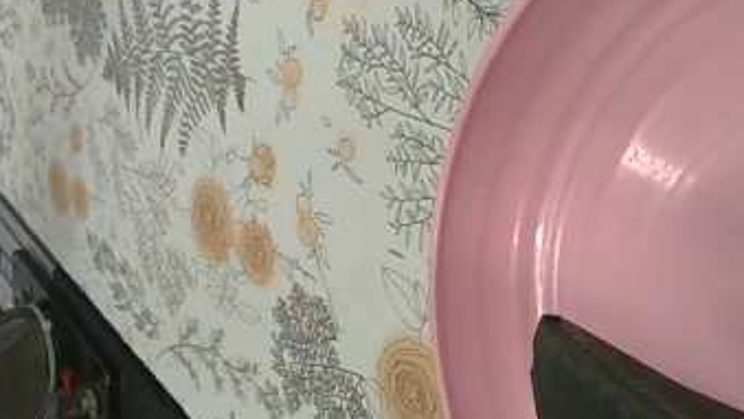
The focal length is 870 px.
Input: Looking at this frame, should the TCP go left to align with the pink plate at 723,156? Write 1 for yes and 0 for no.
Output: 0
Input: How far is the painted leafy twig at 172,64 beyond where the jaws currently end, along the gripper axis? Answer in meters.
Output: 0.244 meters
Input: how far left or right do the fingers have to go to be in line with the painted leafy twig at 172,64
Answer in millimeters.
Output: left: 60 millimeters
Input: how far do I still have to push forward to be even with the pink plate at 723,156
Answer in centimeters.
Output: 4.4 centimeters
